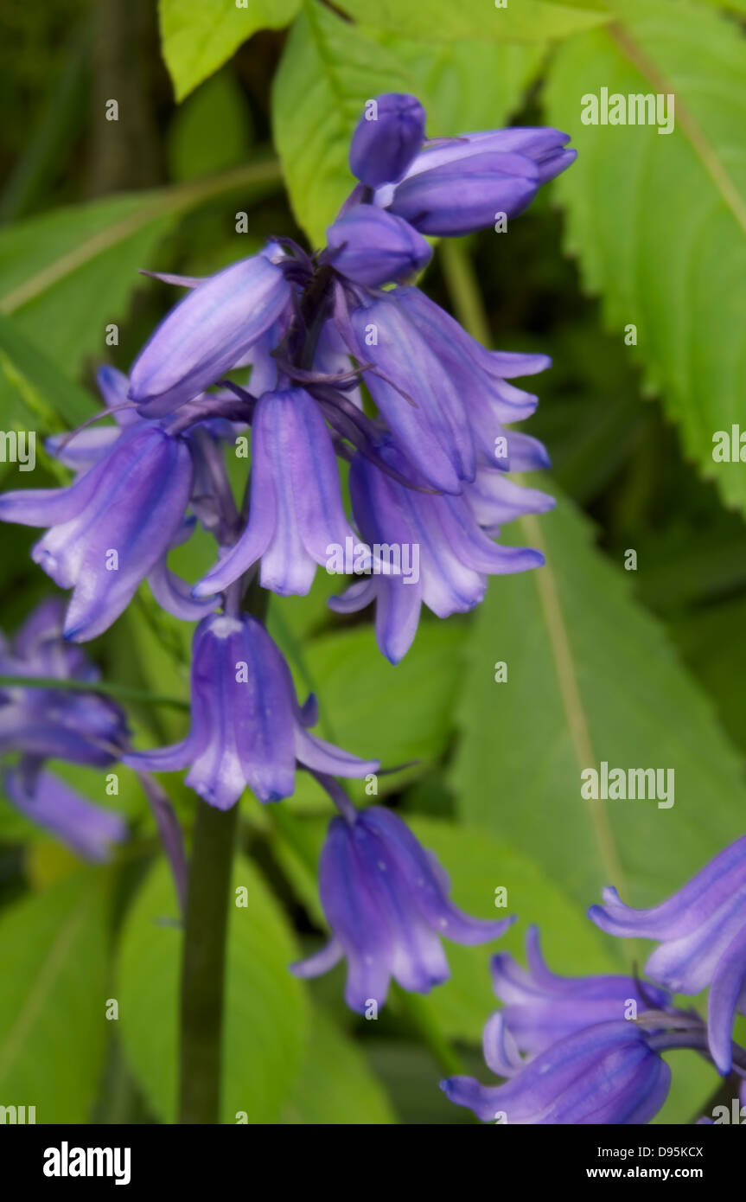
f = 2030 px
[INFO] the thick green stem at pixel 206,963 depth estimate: 20.9 cm
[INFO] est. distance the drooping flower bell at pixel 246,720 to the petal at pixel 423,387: 3.6 cm
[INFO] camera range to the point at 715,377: 28.6 cm
